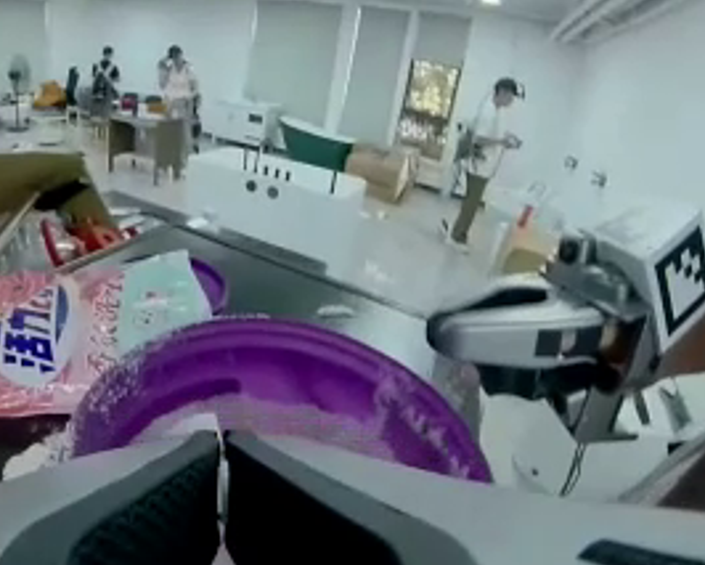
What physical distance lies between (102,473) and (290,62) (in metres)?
5.552

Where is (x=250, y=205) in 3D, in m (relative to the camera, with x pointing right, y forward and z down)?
(-0.684, 2.659, -0.528)

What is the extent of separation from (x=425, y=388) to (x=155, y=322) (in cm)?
23.6

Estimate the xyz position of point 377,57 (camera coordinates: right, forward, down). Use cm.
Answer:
(45.3, 471.7, -279.3)

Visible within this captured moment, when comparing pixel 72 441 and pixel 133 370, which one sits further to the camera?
pixel 133 370

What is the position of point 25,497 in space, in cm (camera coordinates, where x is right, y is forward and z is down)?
(-5.9, 5.6, 4.5)

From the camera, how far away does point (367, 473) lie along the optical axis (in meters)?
0.091

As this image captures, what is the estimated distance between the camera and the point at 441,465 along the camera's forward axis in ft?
0.594

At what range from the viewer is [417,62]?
462.6cm

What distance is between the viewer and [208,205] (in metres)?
2.734

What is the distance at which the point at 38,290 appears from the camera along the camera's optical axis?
1.110 feet

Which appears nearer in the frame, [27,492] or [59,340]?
[27,492]

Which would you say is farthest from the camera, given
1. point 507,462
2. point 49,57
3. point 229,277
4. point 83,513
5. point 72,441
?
point 49,57

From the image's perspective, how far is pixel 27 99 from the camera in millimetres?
3302

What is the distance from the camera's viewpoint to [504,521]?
6.9 centimetres

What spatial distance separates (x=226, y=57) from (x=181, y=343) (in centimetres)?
534.6

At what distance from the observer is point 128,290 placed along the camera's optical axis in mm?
340

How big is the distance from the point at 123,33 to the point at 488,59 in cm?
444.3

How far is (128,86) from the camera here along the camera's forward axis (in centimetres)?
417.3

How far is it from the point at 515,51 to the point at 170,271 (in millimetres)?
4964

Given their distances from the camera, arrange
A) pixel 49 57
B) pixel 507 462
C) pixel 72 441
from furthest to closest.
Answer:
pixel 49 57 → pixel 507 462 → pixel 72 441

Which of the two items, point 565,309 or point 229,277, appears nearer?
point 565,309

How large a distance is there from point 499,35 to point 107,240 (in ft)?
16.146
